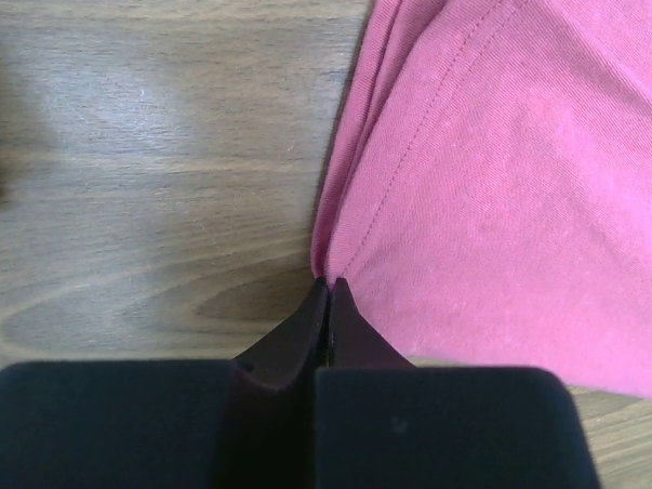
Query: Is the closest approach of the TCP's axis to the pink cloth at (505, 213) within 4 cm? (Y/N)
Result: N
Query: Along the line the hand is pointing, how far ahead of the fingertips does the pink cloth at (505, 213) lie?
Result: 3.0 cm
